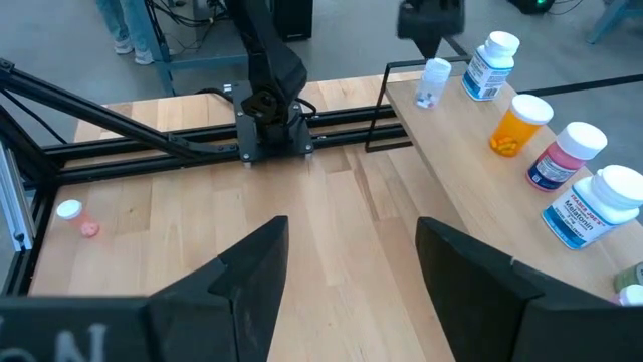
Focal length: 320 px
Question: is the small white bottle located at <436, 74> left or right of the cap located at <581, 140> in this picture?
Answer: Left

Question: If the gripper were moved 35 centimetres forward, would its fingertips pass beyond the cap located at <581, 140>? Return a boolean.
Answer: True

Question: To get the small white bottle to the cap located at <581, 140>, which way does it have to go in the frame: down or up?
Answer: Down

